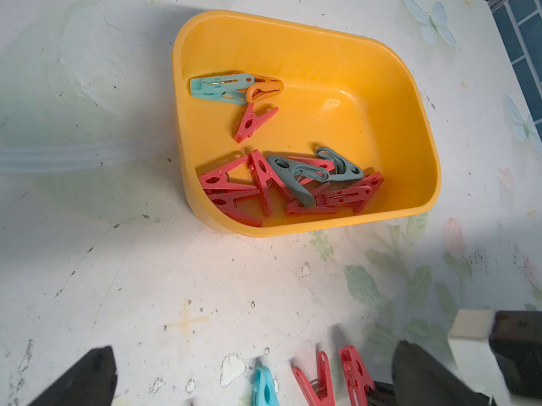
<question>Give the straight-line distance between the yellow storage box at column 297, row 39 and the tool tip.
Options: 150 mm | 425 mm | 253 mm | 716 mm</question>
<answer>253 mm</answer>
